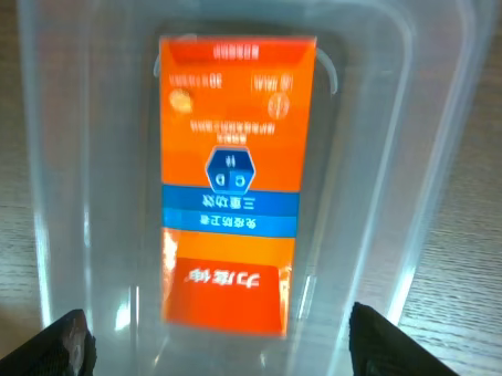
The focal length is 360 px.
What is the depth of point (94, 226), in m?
0.24
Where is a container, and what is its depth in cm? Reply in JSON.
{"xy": [403, 48], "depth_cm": 18.5}
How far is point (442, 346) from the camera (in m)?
0.24
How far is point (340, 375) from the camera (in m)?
0.25
